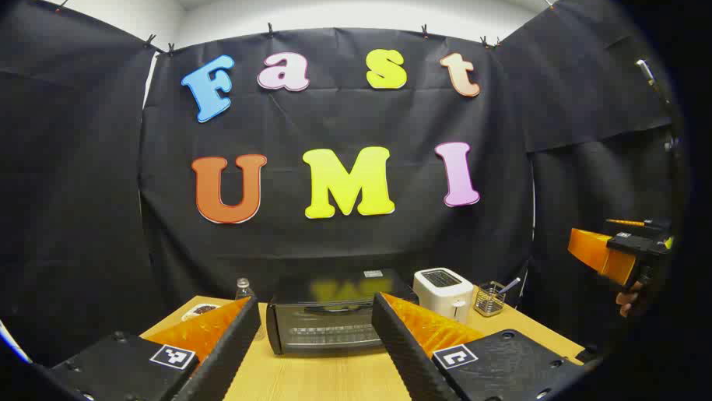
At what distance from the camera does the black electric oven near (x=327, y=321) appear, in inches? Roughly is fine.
Close to 18 in.
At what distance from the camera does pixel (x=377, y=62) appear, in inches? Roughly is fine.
Close to 37 in.
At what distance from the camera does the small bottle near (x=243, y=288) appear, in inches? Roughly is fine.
Close to 20 in.
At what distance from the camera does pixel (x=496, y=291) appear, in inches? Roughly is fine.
Close to 24 in.
